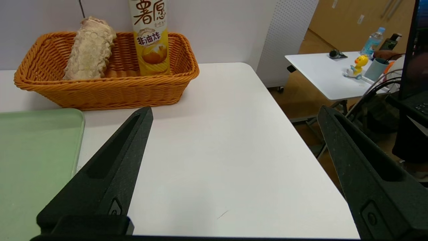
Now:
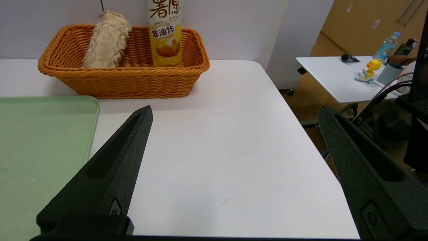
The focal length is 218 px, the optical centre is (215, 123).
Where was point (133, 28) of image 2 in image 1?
[118, 34]
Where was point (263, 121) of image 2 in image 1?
[256, 125]
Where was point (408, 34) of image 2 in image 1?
[392, 28]
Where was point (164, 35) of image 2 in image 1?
[150, 42]
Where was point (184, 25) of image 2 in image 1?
[171, 29]
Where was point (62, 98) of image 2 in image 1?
[44, 112]
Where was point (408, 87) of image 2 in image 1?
[397, 84]
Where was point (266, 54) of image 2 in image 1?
[255, 55]
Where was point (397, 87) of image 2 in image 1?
[386, 84]
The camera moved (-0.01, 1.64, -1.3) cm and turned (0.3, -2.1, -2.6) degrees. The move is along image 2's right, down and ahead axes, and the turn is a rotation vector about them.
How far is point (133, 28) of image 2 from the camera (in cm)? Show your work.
Same point in image 1: (118, 34)
Lens distortion: small
Without the rotation = (118, 34) rotated by (-0.3, 2.1, 2.6) degrees = (132, 33)
Shift in y = 33 - 28 = 5 px, too small to triangulate
Estimated depth ~ 50.2 cm
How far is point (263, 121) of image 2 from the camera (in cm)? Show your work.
Same point in image 1: (256, 125)
Lens distortion: small
Without the rotation = (256, 125) rotated by (-0.3, 2.1, 2.6) degrees = (264, 128)
Shift in y = 128 - 121 = 7 px, too small to triangulate
Estimated depth ~ 46.0 cm
